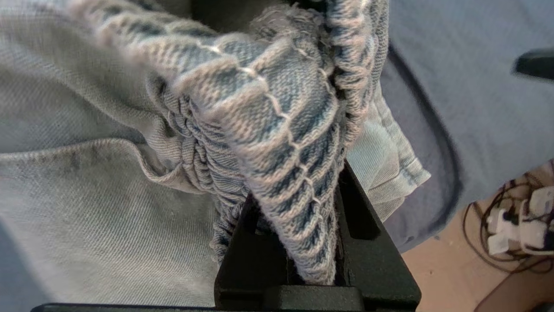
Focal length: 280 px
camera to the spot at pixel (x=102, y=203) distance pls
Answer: 15.2 cm or so.
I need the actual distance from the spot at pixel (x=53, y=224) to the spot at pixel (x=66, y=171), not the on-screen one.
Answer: About 3.0 cm, straight-line.
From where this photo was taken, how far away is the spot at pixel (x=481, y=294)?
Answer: It's roughly 93.2 cm from the lens.
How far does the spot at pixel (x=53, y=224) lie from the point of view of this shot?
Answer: Somewhere near 14.9 cm.
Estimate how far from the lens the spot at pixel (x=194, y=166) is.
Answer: Around 13.9 cm.
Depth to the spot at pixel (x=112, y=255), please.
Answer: Its depth is about 15.5 cm.
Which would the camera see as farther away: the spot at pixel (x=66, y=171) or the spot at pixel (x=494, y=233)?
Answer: I think the spot at pixel (x=494, y=233).
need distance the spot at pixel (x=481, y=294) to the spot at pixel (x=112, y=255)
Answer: It comes to 117.0 cm.
